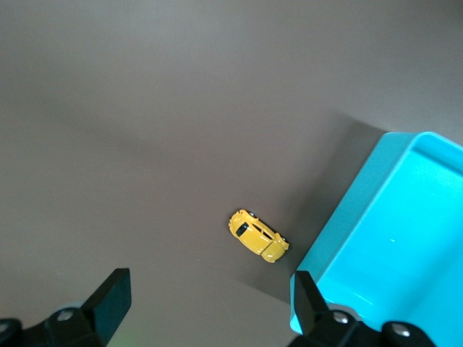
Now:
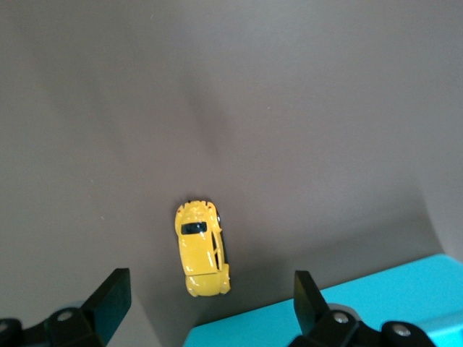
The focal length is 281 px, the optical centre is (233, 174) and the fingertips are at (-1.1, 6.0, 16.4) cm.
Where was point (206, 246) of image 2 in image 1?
[255, 233]
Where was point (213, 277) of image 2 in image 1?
[273, 245]
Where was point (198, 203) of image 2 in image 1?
[235, 215]
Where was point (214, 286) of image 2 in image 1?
[279, 249]
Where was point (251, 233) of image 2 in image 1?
[274, 207]
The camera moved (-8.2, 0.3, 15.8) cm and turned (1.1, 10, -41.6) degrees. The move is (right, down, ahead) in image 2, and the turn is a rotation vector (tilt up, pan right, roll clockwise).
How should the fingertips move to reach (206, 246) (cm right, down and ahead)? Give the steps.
In image 1: (255, 233)
Lens distortion: small
Corrected for the turn = (255, 233) rotated by (-1.1, -10, 41.6) degrees = (162, 222)
Parallax in x = 162 - 206 = -44 px
Pixels from centre = 162 - 233 = -71 px
Depth = (focal length * move right - pixels from centre * move ahead) / parallax = (281 * (-8.2) - (-71) * 15.8) / (-44) = (-2304.2 - (-1121.8)) / (-44) = -1182.4 / (-44) = 26.9 cm
Right of the camera = (x - centre x) * depth / focal length = (206 - 233) * 26.9 / 281 = -2.6 cm
Down from the camera = (y - centre y) * depth / focal length = (246 - 174) * 26.9 / 281 = 6.9 cm
From the fingertips = (right, down, depth) - fingertips = (-2.6, 6.9, 26.9) - (-1.1, 6.0, 16.4) = (-1.5, 0.9, 10.5) cm
Between the fingers? no
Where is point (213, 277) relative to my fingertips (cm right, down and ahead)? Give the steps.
In image 1: (273, 245)
Lens distortion: small
Corrected for the turn = (273, 245) rotated by (-1.1, -10, 41.6) degrees = (168, 242)
Parallax in x = 168 - 213 = -45 px
Pixels from centre = 168 - 233 = -65 px
Depth = (focal length * move right - pixels from centre * move ahead) / parallax = (281 * (-8.2) - (-65) * 15.8) / (-45) = (-2304.2 - (-1027)) / (-45) = -1277.2 / (-45) = 28.4 cm
Right of the camera = (x - centre x) * depth / focal length = (213 - 233) * 28.4 / 281 = -2.0 cm
Down from the camera = (y - centre y) * depth / focal length = (277 - 174) * 28.4 / 281 = 10.4 cm
From the fingertips = (right, down, depth) - fingertips = (-2.0, 10.4, 28.4) - (-1.1, 6.0, 16.4) = (-0.9, 4.4, 12.0) cm
Between the fingers? no
